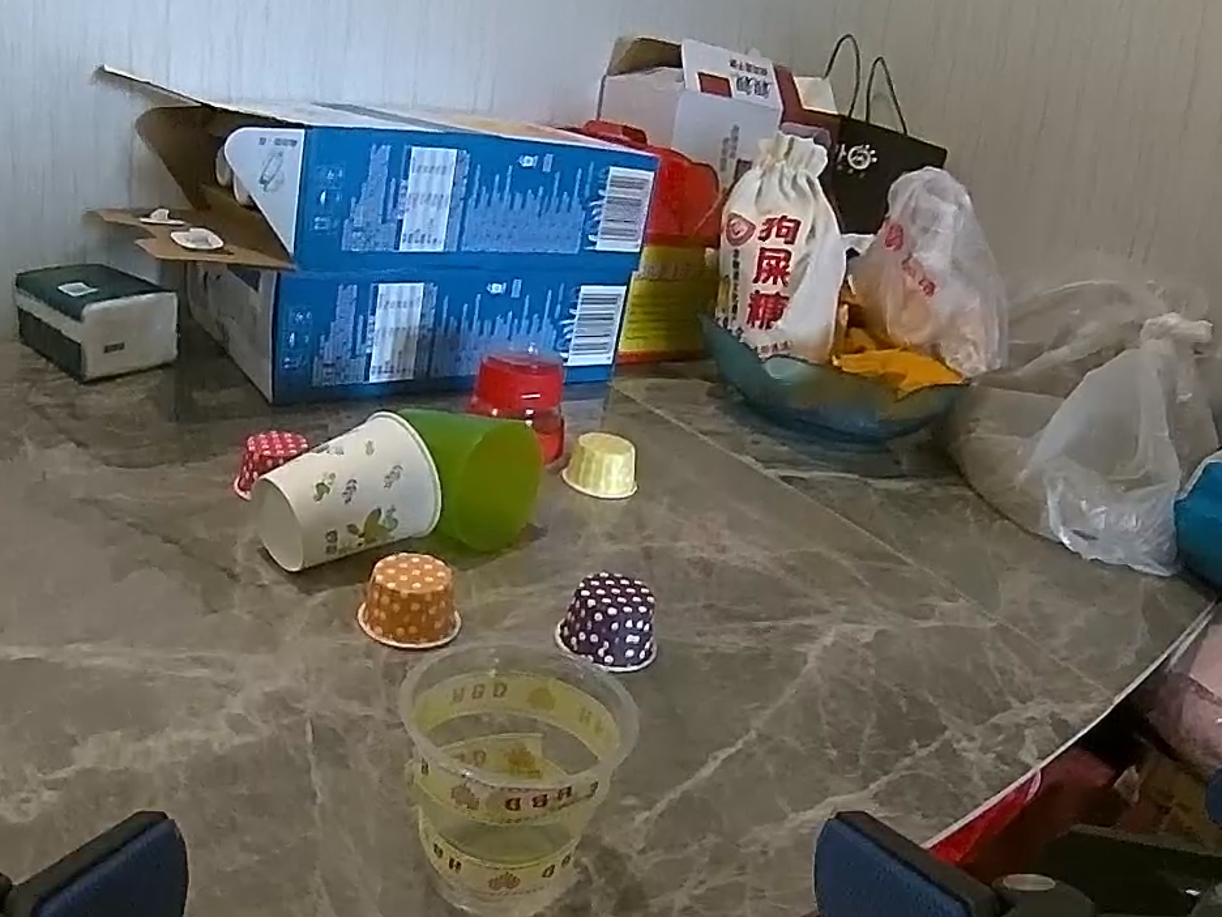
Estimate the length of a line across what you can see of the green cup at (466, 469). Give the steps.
Actual span ≈ 6.7 cm
Opposite edges: (459, 542), (473, 415)
Span in pixels = √((473 - 459)² + (542 - 415)²) = 128 px
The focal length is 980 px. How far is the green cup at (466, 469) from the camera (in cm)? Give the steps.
Depth = focal length × actual span / span in pixels = 980 × 6.7 / 128 = 51.3 cm
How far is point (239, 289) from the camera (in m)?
0.681
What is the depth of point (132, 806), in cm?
33.5
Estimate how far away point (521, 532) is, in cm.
55.7
